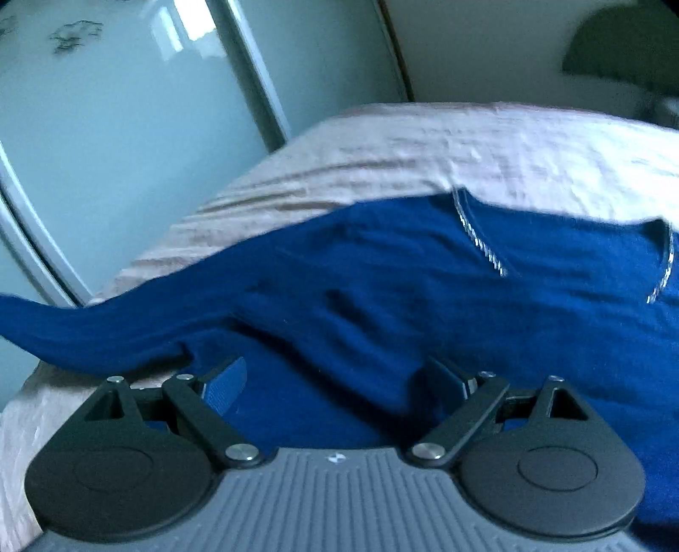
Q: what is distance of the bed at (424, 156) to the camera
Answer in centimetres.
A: 33 cm
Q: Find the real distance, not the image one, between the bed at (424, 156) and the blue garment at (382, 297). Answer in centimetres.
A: 22 cm
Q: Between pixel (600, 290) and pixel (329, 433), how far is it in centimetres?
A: 16 cm
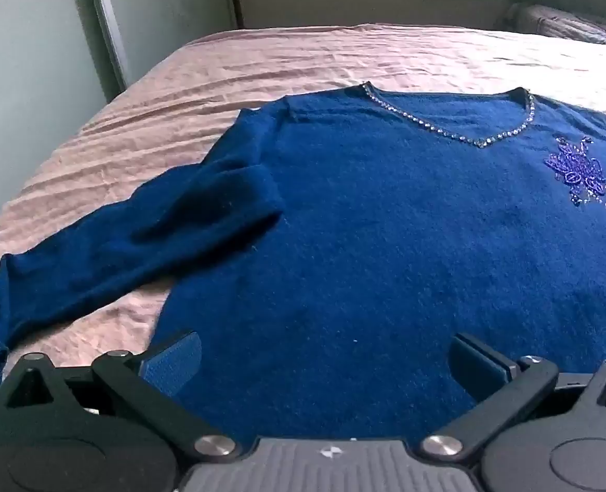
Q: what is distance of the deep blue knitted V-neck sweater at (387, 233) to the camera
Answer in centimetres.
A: 24 cm
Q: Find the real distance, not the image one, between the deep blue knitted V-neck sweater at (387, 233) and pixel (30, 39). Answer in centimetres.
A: 80 cm
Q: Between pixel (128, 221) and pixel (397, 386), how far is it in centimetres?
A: 23 cm
